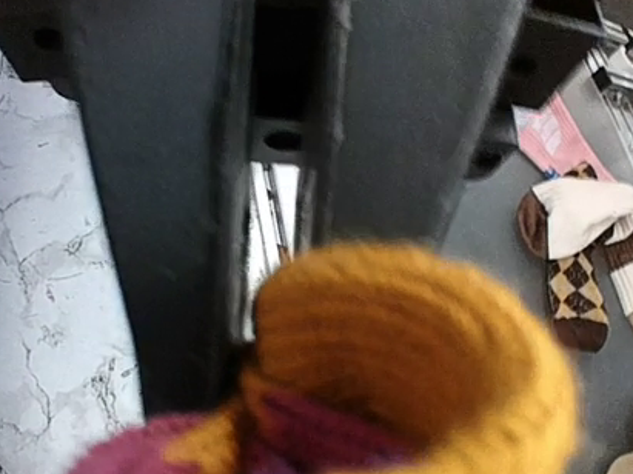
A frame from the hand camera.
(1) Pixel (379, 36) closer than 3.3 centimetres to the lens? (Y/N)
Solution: N
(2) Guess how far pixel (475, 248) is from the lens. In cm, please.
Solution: Close to 42.5 centimetres.
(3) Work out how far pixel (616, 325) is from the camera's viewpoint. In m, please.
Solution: It's roughly 0.458 metres from the lens.
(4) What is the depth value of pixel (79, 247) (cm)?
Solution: Its depth is about 31.4 centimetres.
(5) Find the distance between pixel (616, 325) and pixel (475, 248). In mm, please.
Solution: approx 187 millimetres
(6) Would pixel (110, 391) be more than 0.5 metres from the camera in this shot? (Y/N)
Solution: N
